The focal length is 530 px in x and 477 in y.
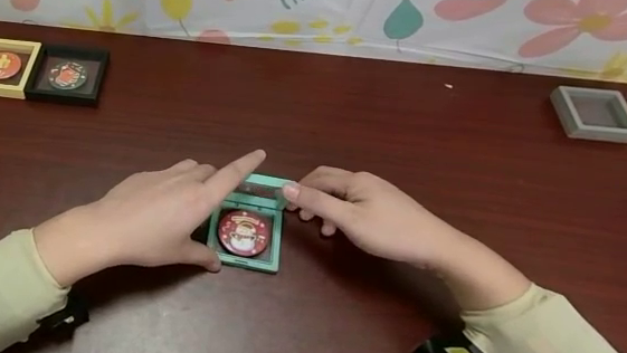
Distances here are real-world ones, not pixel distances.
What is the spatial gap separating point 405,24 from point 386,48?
5.1cm

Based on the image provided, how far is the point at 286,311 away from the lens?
1.758 ft

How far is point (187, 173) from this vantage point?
48.3cm

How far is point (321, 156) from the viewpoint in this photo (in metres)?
0.63

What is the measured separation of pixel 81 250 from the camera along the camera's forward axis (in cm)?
40.2

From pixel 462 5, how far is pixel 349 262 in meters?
0.33

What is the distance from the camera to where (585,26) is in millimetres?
690

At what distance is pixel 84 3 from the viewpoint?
60.0 cm

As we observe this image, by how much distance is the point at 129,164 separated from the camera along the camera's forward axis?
57.2 cm

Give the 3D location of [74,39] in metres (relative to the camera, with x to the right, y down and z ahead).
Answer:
(-0.313, -0.201, 0.651)

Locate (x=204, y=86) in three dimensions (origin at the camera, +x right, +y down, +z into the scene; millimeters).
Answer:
(-132, -125, 668)

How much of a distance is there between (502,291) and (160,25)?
1.558 feet

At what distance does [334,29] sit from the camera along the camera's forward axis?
667mm

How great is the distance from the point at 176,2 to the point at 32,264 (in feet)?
1.30

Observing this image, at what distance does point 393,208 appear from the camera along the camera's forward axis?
0.50 meters

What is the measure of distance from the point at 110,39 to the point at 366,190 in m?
0.41

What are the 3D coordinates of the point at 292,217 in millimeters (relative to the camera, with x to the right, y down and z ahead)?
(-23, 47, 581)

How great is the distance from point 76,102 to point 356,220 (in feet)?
1.16
